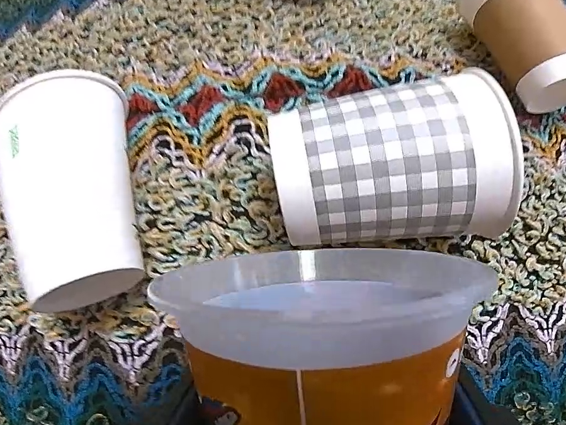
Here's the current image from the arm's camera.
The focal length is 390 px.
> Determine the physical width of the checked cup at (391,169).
5.7 centimetres wide.
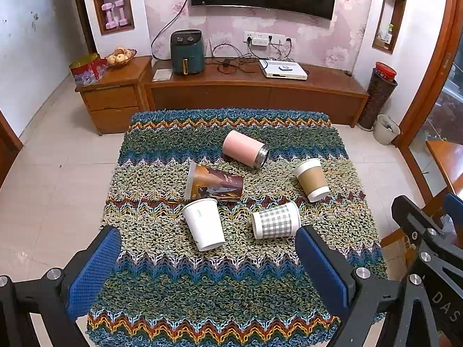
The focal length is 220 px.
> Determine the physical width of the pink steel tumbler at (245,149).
6.6 centimetres wide.
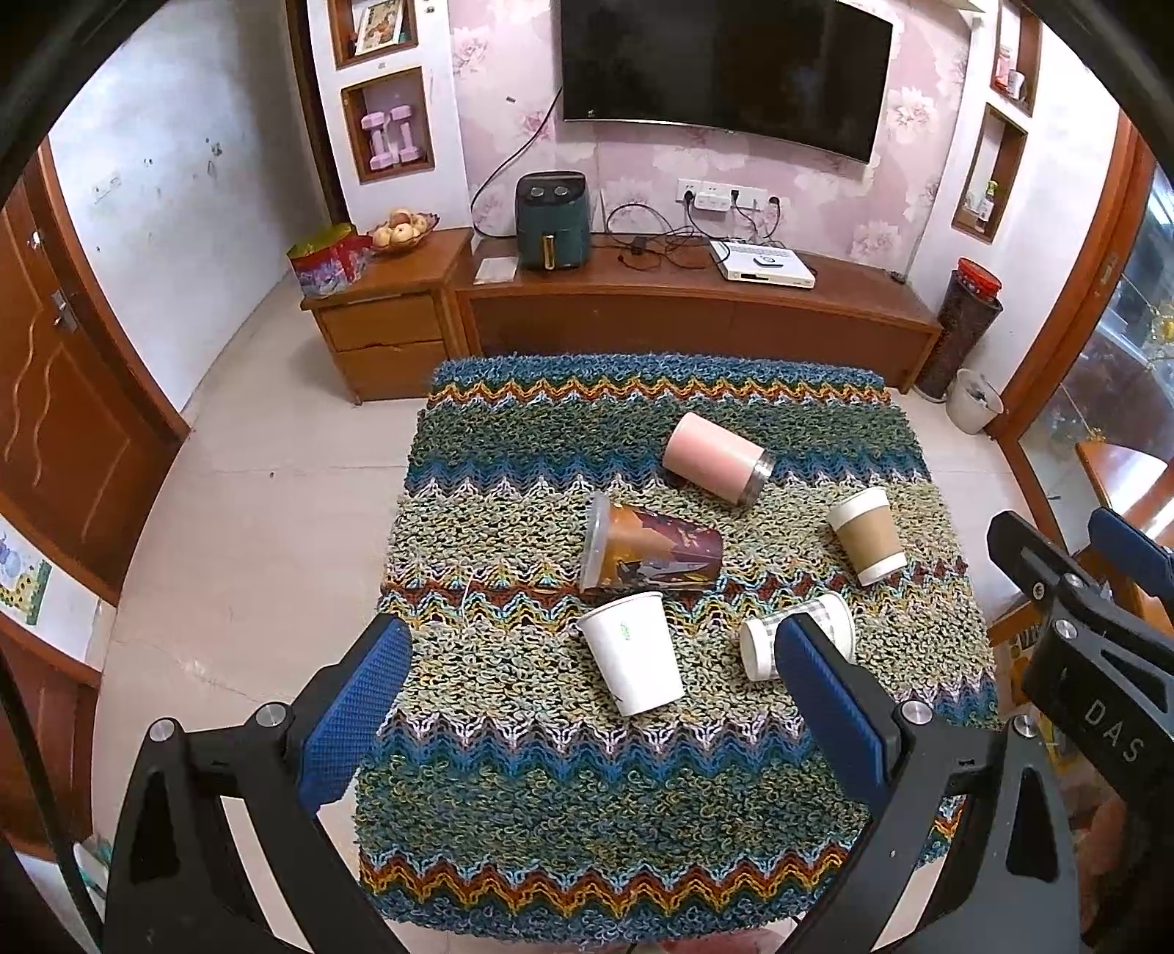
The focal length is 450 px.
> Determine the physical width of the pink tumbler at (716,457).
6.4 centimetres wide.
